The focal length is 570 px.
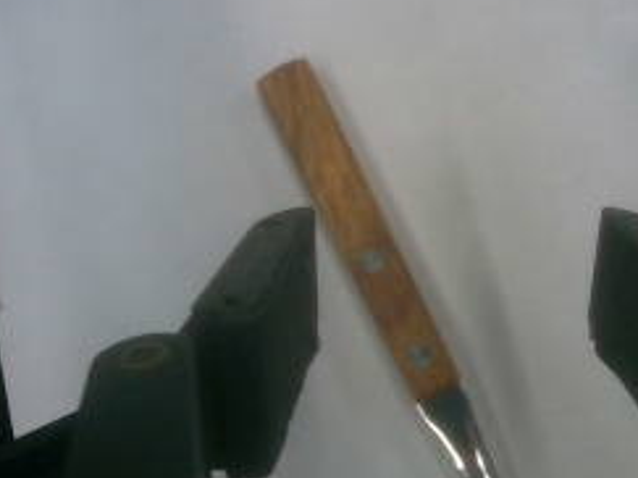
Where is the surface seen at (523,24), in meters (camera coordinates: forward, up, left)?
(0.159, 0.064, -0.061)

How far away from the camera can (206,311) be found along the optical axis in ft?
0.243

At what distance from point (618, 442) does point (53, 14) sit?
20.6cm

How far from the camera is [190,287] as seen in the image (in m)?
0.169

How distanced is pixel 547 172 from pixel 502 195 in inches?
0.57

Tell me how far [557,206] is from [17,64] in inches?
6.57

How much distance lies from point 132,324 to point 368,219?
0.242ft

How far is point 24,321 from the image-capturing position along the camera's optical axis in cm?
17.7

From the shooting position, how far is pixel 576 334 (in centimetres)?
14.9

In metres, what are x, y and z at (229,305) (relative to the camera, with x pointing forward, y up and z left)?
(0.074, -0.008, 0.011)

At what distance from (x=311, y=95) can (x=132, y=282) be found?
0.240ft

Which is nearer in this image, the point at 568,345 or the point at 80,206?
the point at 568,345

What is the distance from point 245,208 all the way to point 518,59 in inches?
3.58

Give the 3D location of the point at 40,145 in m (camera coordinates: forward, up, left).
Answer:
(0.181, 0.028, 0.081)

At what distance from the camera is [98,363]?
0.070 metres

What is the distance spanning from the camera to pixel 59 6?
185 mm

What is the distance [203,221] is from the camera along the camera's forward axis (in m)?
0.170

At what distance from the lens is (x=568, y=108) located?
0.508ft

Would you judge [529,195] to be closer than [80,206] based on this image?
Yes

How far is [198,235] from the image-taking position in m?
0.170
